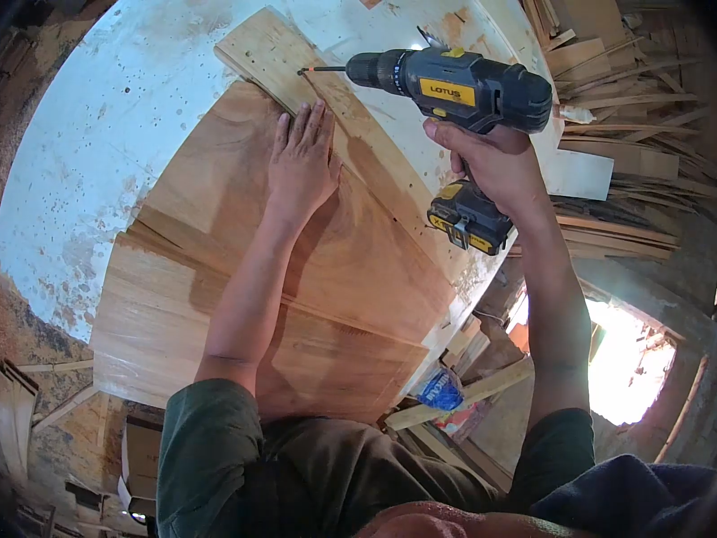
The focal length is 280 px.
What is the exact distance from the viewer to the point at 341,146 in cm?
41.3

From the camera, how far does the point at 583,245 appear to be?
1.65 meters

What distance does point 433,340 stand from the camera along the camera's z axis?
0.83m

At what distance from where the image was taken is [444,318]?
80.7cm

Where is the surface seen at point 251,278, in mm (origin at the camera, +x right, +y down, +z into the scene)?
(-132, 11, 325)

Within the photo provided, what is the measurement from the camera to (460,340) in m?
1.88

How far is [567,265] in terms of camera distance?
21.9 cm

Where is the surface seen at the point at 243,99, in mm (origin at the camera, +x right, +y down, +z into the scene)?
(-157, -232, 301)

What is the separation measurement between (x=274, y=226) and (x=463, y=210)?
22.2 cm

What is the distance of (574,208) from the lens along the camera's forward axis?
1.64 meters

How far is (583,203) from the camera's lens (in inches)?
66.22

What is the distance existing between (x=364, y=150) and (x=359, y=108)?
7.6 centimetres

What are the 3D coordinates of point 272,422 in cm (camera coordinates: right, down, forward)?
(-18.4, 33.4, 50.9)

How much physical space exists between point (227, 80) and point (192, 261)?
26.6 centimetres

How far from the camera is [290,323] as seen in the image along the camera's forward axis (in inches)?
17.26

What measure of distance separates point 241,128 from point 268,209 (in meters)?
0.13
